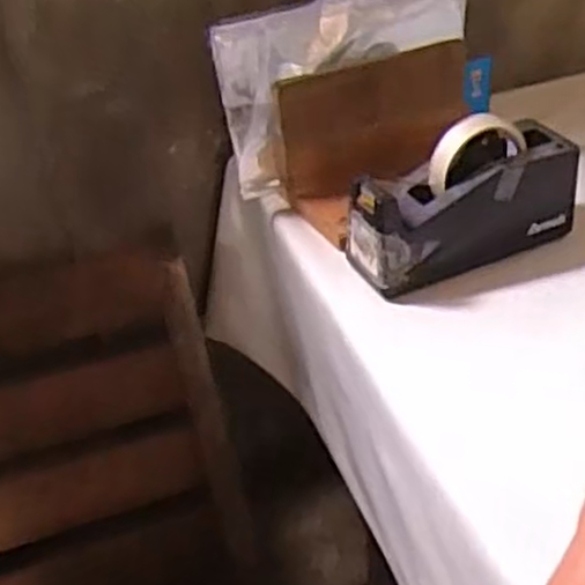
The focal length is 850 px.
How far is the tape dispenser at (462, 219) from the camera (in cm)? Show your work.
Edges: (344, 252), (578, 165)
True span ≈ 21.9 cm
Span in the image = √((578 − 344)² + (252 − 165)²) = 250 px
Depth = focal length × true span ÷ span in the image = 850 × 21.9 ÷ 250 = 74.5 cm
